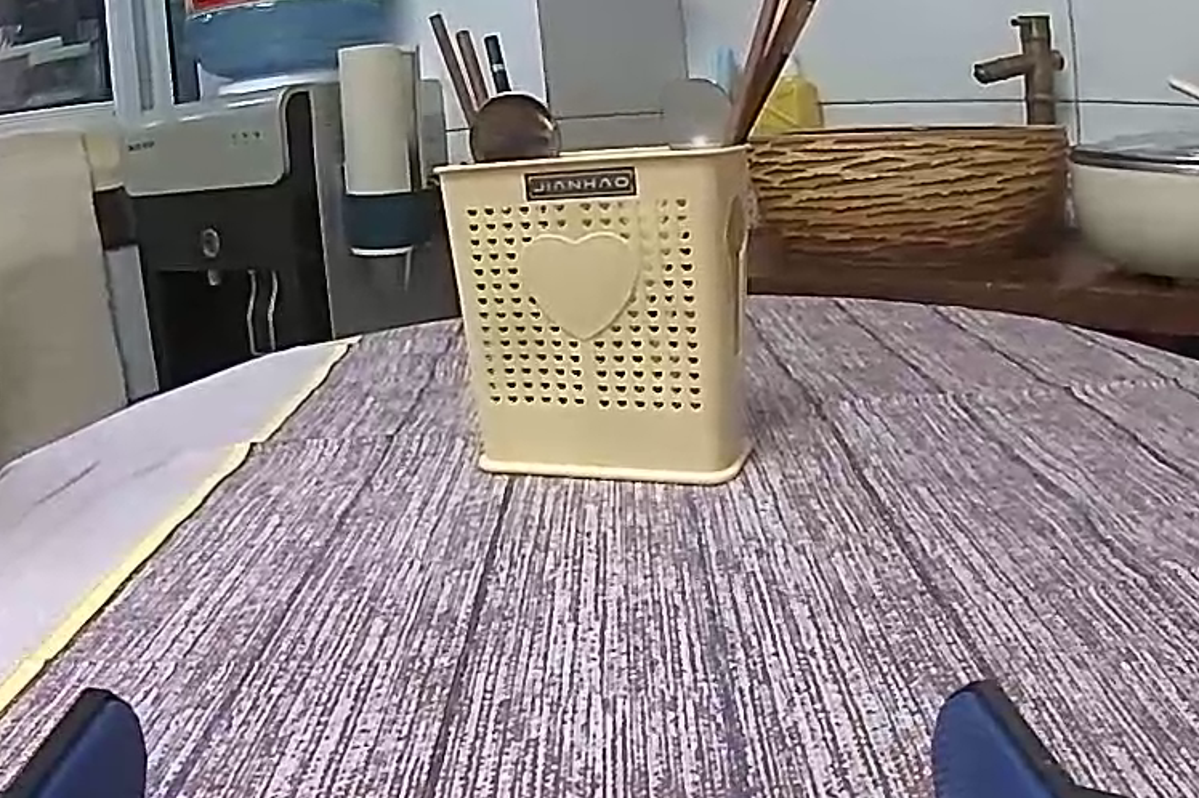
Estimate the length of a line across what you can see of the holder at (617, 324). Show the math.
Actual size ≈ 13.6 cm
Opposite edges: (465, 337), (744, 303)
Size in pixels = √((744 - 465)² + (337 - 303)²) = 281 px
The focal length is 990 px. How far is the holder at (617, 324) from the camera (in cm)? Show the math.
Distance = focal length × actual size / size in pixels = 990 × 13.6 / 281 = 47.9 cm
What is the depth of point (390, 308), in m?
1.158
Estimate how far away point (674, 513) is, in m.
0.426
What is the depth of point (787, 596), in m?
0.344
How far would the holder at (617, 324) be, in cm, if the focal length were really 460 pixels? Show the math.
Distance = focal length × actual size / size in pixels = 460 × 13.6 / 281 = 22.3 cm
